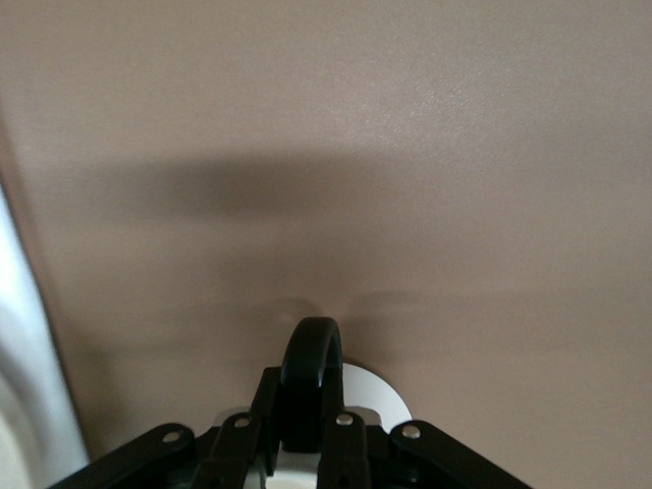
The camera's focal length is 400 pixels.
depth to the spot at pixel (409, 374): 22.0 cm
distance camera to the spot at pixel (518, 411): 22.4 cm
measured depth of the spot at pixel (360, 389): 20.7 cm
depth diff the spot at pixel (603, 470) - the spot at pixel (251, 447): 12.8 cm
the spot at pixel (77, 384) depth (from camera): 22.7 cm
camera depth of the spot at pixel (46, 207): 20.1 cm
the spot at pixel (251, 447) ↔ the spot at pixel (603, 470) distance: 23.8 cm
